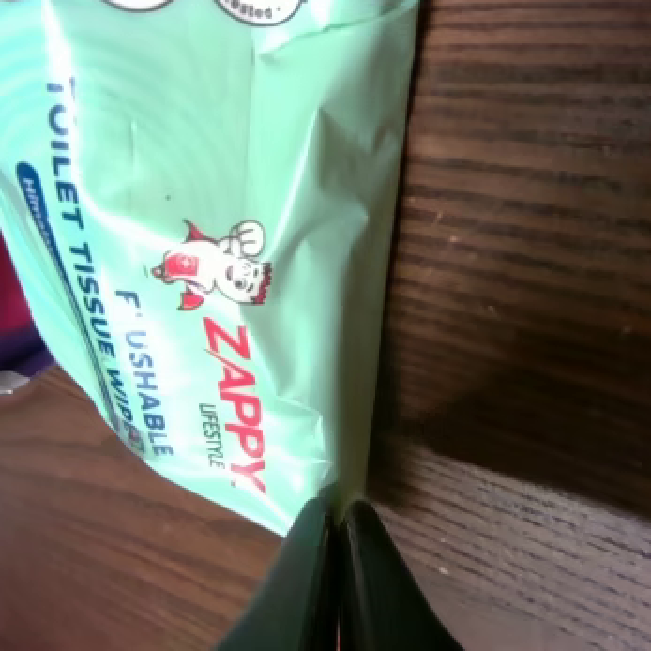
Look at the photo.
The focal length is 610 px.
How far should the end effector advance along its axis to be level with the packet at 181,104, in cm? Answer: Approximately 1.2 centimeters.
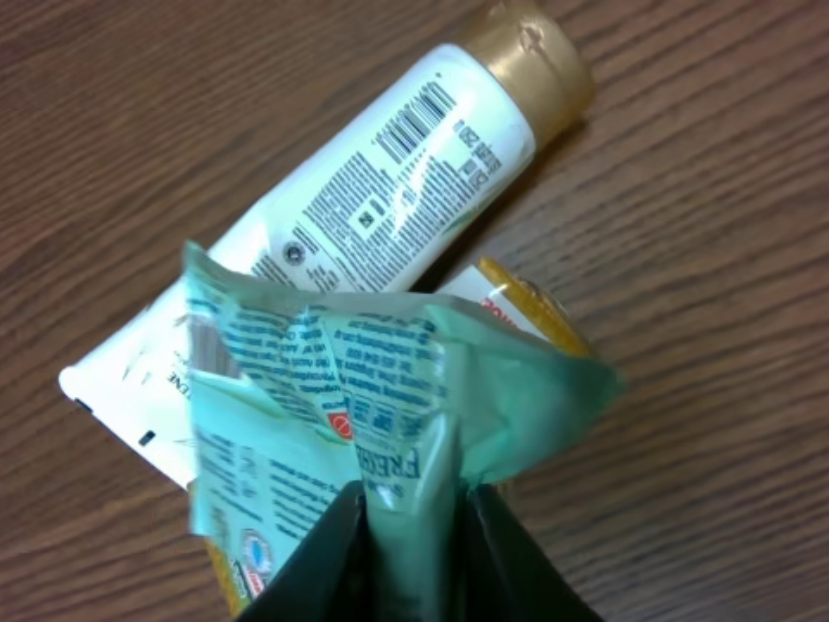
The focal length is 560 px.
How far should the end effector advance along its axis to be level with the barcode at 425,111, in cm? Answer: Approximately 11.0 centimeters.
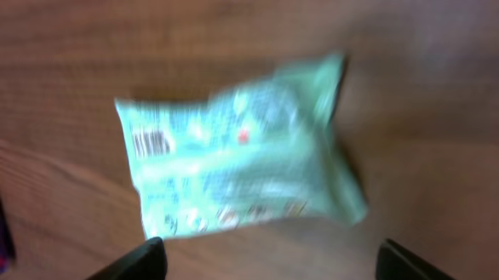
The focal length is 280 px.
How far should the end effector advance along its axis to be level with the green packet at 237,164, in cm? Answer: Approximately 5.5 centimeters.
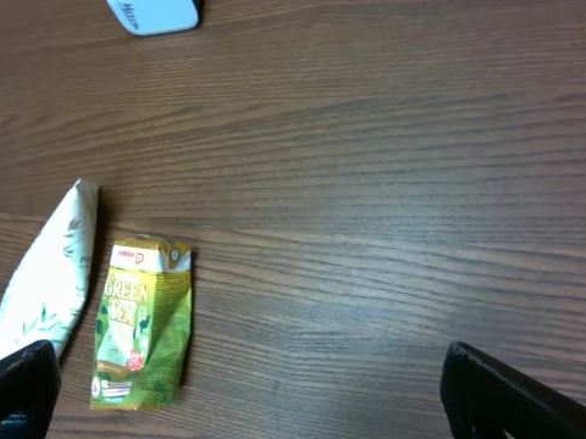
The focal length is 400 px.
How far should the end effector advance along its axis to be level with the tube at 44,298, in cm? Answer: Approximately 19.7 centimeters.
